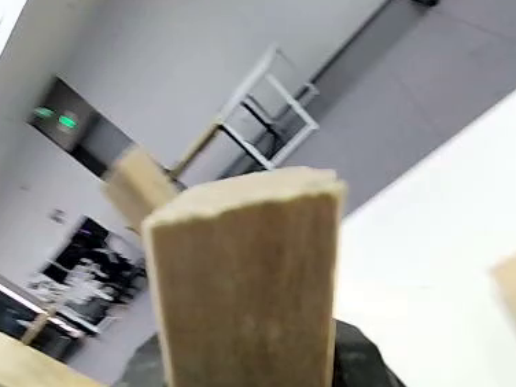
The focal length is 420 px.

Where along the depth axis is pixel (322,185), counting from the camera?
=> Around 2.2 inches
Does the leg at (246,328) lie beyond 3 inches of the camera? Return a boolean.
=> False
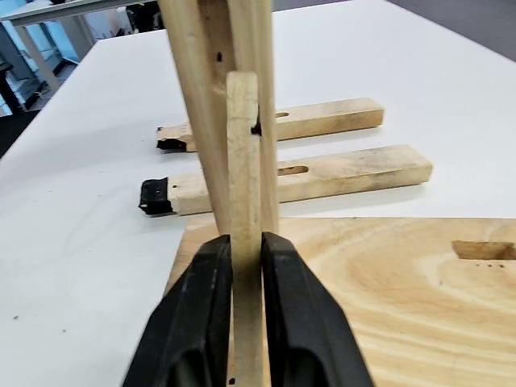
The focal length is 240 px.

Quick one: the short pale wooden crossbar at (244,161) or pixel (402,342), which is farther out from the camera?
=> Pixel (402,342)
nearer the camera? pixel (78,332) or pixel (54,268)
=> Pixel (78,332)
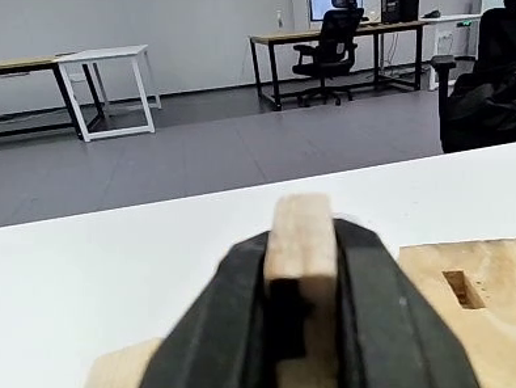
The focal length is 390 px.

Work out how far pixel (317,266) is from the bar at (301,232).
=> Around 0.5 inches
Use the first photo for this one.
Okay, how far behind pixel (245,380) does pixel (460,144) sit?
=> Around 15.2 inches
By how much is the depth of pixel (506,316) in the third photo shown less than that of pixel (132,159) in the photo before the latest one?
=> 4.1 inches
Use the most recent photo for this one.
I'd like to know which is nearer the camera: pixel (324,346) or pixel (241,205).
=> Pixel (324,346)
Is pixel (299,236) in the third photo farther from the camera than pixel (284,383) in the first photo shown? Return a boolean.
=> True
